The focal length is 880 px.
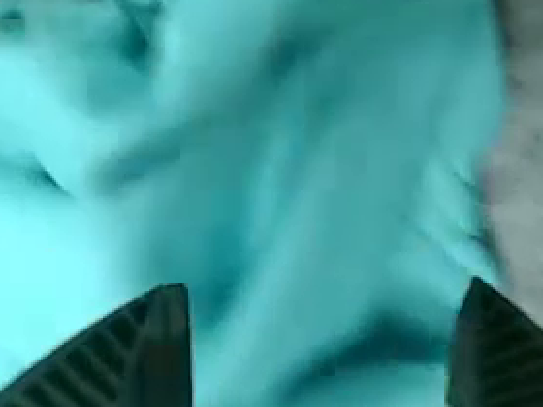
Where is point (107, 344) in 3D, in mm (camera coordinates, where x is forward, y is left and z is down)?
(117, 22, 19)

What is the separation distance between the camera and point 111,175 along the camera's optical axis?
7.66 inches

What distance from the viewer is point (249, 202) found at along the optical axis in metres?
0.209

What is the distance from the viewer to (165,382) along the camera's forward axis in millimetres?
123

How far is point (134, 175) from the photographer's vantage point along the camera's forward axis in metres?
0.197

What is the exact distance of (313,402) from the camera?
0.754 ft

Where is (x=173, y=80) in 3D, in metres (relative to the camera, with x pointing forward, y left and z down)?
(0.190, 0.021, -0.027)

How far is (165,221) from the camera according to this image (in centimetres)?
20.2

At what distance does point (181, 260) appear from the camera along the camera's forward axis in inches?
8.12

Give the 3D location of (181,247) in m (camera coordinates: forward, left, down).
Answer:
(0.205, 0.021, 0.010)

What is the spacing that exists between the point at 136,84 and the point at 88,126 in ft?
0.048

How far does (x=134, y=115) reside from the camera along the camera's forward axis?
0.626 ft

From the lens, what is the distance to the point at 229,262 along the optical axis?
0.212 meters
